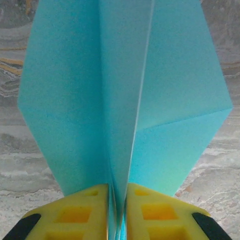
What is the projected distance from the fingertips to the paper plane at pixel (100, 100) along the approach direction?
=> ~0.5in
